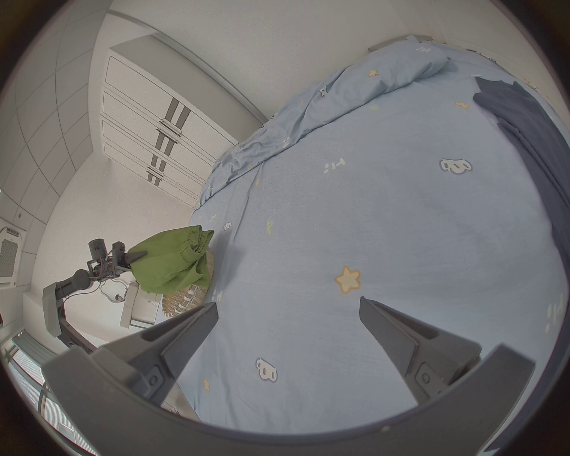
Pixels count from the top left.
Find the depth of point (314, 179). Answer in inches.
13.1 in

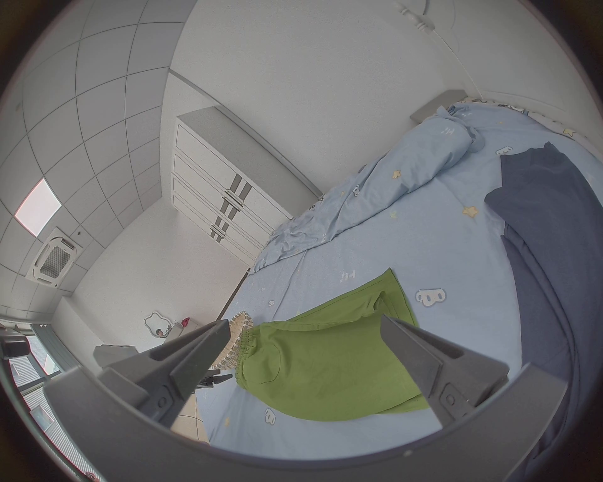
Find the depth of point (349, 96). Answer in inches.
38.7 in

